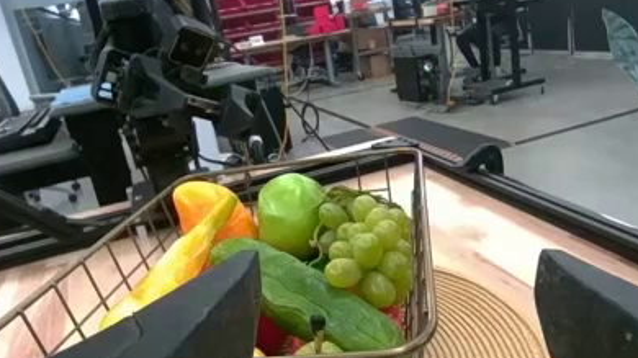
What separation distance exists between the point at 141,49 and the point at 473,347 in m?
0.49

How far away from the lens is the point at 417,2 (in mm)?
5681

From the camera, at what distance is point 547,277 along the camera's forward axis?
9.8 centimetres

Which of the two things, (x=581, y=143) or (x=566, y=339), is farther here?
(x=581, y=143)

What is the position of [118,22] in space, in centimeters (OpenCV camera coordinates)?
(-22.6, -17.8, 61.8)

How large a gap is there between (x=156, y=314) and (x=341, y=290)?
0.800 feet

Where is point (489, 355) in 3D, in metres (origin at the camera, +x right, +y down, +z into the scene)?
(0.121, 0.125, 0.368)

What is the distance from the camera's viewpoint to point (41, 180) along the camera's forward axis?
3.635ft

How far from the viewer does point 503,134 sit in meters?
4.00

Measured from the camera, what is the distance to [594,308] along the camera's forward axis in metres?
0.08

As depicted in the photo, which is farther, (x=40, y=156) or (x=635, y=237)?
(x=40, y=156)

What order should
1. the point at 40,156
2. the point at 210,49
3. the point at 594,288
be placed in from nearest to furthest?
the point at 594,288, the point at 210,49, the point at 40,156

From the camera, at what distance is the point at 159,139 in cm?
71.6

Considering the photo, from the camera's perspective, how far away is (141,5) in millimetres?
615

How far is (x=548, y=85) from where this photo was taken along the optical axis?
5.31 meters

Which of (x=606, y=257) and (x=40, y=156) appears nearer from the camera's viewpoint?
(x=606, y=257)

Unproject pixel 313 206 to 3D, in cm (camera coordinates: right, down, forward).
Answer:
(-0.4, 2.1, 40.8)

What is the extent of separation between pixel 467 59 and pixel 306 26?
5.630 feet

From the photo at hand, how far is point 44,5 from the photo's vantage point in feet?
16.38

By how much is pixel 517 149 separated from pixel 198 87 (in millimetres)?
3396

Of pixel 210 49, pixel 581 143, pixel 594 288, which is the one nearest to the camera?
pixel 594 288

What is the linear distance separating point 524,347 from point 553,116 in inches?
169.30

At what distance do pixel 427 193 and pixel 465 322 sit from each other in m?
0.31
